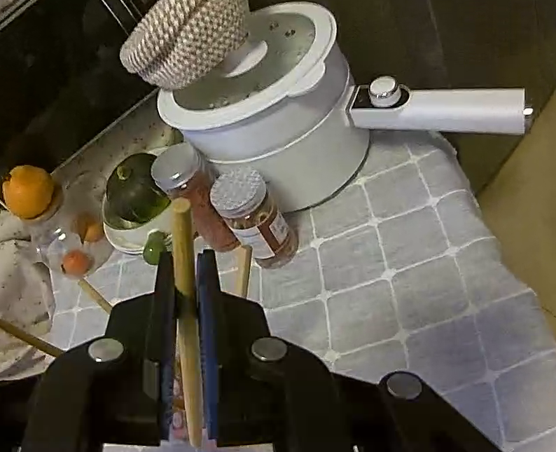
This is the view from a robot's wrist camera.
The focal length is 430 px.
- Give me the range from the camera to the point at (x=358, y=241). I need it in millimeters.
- That's 490 mm.
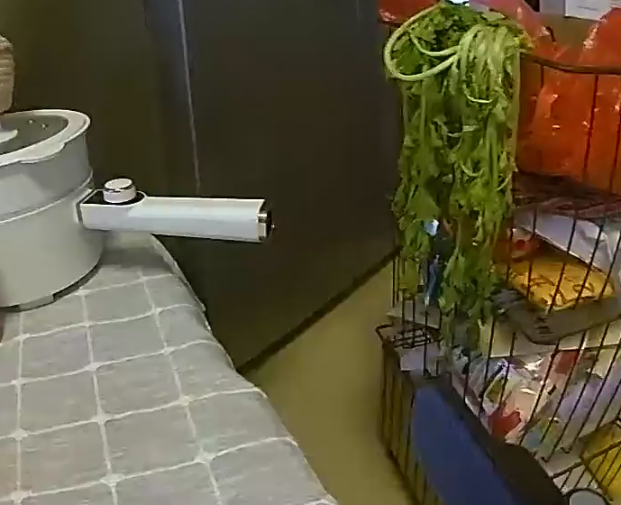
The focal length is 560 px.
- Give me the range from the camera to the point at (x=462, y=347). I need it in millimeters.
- That's 511 mm.
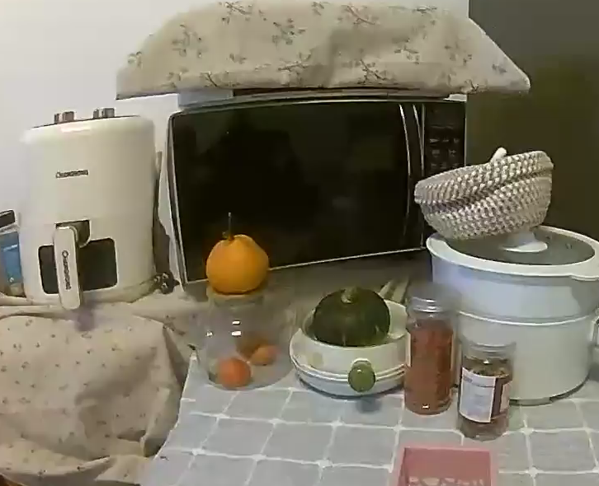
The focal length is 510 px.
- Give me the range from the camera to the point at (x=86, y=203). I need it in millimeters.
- That's 725 mm.
